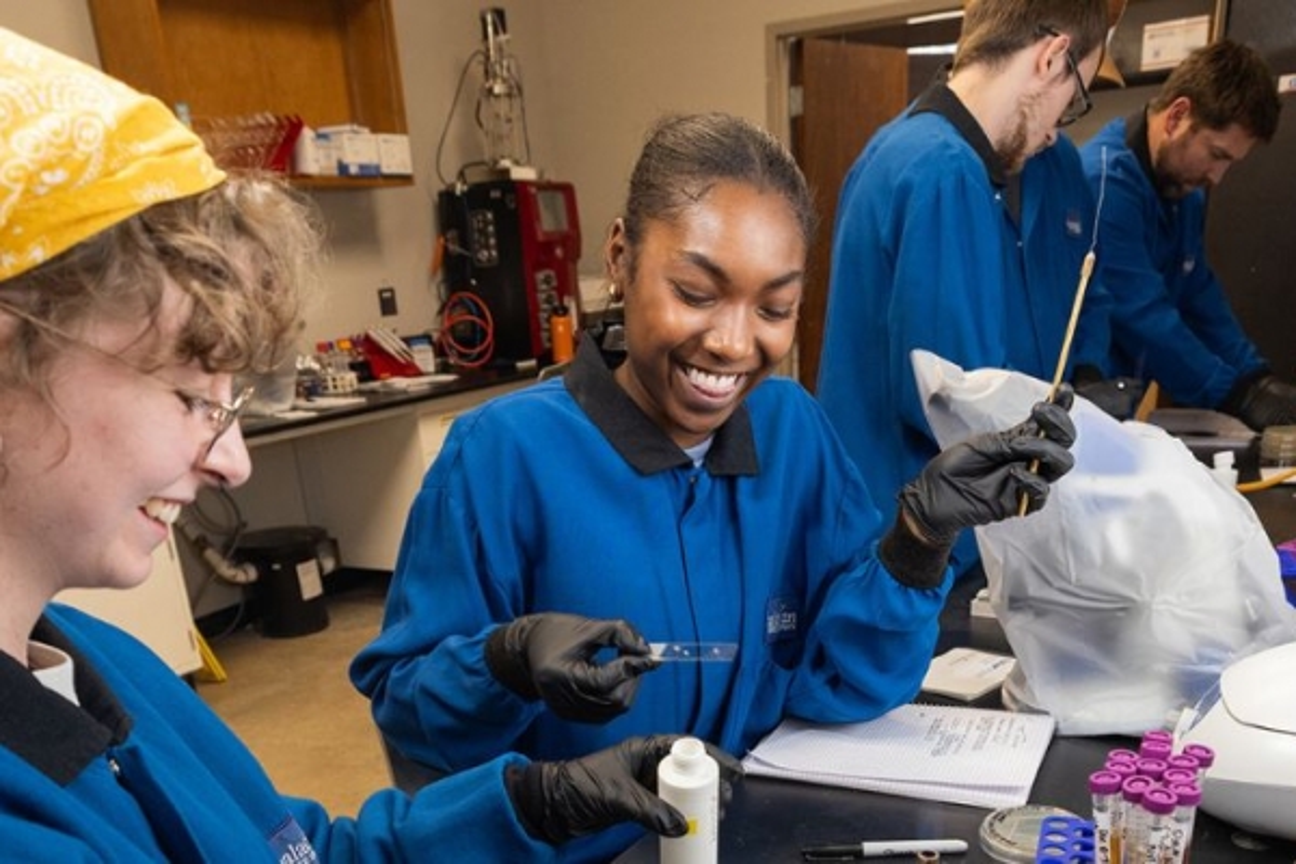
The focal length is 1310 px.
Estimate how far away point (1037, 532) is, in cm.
98.7
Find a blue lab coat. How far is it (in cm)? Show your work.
Position in the image: (947, 279)
Edges: (873, 491), (990, 145)
Size in pixels = √((990 - 873)² + (491 - 145)²) = 365 px
True size ≈ 37.2 cm
Distance from the camera = focal length × true size / size in pixels = 1310 × 37.2 / 365 = 133.5 cm
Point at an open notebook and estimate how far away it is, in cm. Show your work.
Position in the image: (914, 754)
Edges: (748, 754), (1042, 754)
Size in pixels = 1042 - 748 = 294 px
True size ≈ 20.9 cm
Distance from the camera = focal length × true size / size in pixels = 1310 × 20.9 / 294 = 93.1 cm
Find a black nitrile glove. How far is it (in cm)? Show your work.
Position in the image: (605, 791)
Edges: (515, 804), (741, 770)
Size in pixels = √((741 - 515)² + (804 - 770)²) = 229 px
True size ≈ 14.8 cm
Distance from the camera = focal length × true size / size in pixels = 1310 × 14.8 / 229 = 84.7 cm
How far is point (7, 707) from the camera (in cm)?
64.3
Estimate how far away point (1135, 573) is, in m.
0.954
